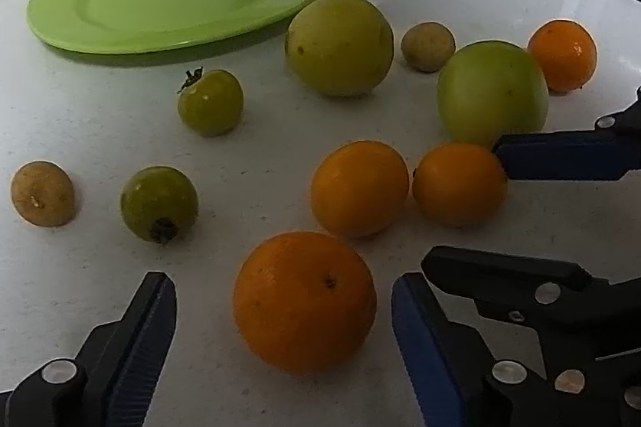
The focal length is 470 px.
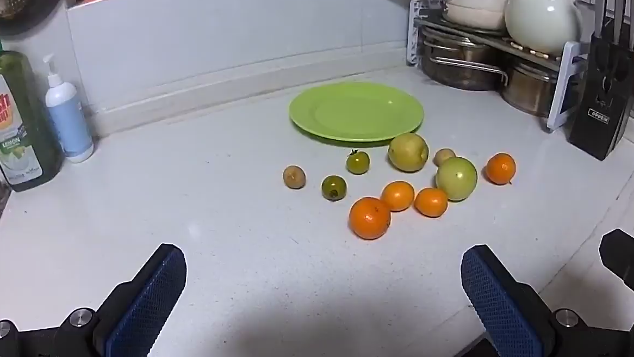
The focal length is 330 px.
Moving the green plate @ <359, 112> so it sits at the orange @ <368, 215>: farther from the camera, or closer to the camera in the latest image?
closer
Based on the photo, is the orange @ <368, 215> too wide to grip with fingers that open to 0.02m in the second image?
yes
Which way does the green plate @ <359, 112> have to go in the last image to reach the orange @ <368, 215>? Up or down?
down
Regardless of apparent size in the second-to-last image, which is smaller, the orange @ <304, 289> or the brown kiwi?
brown kiwi
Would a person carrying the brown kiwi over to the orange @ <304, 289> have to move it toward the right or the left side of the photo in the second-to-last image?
right
